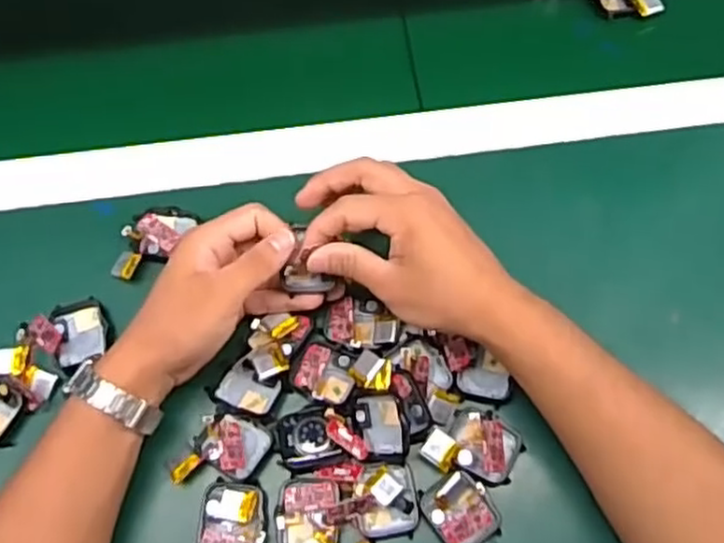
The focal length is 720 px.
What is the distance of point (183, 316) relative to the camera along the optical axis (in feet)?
1.359

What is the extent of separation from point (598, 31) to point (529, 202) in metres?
0.173

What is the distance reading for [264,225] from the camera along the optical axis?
44.9 centimetres

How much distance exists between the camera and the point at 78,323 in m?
0.488

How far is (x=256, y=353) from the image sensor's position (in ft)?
1.513

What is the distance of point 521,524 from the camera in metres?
0.439

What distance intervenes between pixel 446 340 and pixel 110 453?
21.3cm

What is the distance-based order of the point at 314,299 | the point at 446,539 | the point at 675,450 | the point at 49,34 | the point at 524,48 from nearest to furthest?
1. the point at 675,450
2. the point at 446,539
3. the point at 314,299
4. the point at 524,48
5. the point at 49,34

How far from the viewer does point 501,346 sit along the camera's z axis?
40.8cm

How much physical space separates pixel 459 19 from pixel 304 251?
27.3 centimetres

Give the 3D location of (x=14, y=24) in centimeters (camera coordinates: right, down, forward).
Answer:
(-55.1, -39.2, 116.0)

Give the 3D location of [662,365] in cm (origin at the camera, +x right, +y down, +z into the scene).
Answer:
(20.3, 6.4, 48.1)

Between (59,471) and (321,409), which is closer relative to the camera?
(59,471)

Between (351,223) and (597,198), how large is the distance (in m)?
0.207

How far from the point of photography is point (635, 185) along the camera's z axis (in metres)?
0.538

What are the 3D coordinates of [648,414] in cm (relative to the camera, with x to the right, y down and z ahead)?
(15.5, 7.7, 38.6)

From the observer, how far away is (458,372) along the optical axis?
0.460 metres

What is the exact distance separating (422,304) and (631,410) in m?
0.127

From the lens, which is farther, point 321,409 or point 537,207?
point 537,207

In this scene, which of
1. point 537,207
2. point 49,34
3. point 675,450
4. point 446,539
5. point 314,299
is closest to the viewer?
point 675,450

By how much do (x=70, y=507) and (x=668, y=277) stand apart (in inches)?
15.78

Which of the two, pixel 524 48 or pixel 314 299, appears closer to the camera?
pixel 314 299

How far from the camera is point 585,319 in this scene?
20.04 inches
